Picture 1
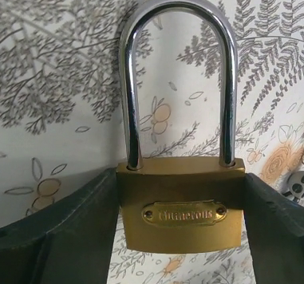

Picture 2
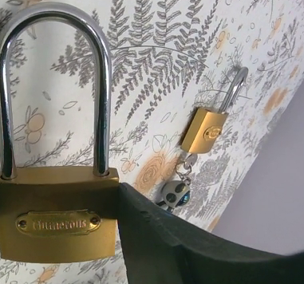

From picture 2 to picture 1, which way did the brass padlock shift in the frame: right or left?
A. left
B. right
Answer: B
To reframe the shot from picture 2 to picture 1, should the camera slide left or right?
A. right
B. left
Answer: B
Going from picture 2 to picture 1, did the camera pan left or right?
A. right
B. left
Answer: B
